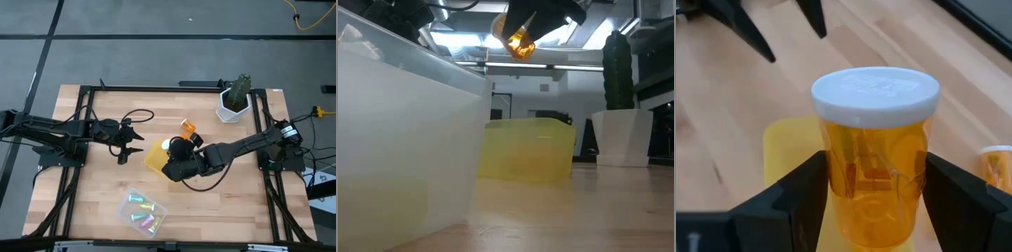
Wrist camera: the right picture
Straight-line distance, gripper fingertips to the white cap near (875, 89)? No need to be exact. That's about 4 cm.
